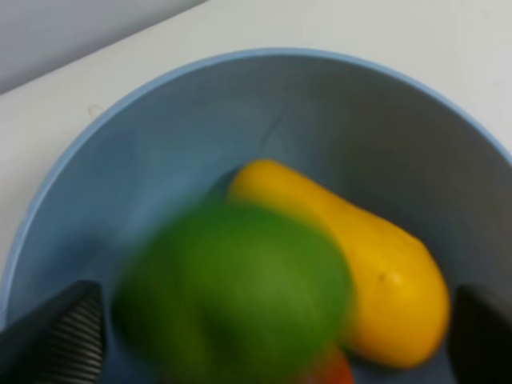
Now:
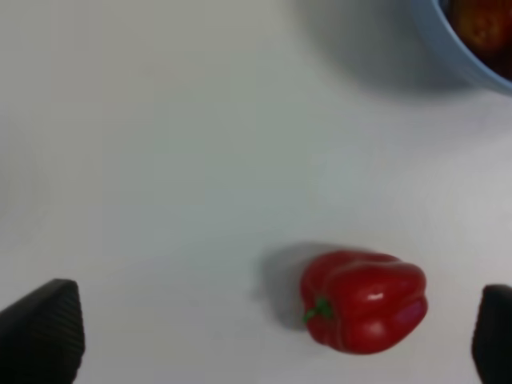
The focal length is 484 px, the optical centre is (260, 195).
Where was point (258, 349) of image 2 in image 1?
out of view
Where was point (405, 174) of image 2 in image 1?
out of view
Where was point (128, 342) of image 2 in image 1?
out of view
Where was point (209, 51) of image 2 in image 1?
out of view
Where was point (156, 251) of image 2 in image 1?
out of view
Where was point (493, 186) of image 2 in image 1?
out of view
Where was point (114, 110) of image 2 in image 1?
out of view
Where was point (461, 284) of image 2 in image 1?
out of view
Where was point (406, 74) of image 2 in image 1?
out of view
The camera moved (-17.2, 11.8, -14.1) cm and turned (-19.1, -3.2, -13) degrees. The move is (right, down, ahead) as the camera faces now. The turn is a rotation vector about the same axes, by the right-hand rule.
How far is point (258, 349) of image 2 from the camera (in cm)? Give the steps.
Same point in image 1: out of view, so can't triangulate
Depth by eye ≈ 37.5 cm
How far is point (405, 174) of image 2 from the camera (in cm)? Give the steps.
Same point in image 1: out of view, so can't triangulate
Depth by eye ≈ 37.9 cm
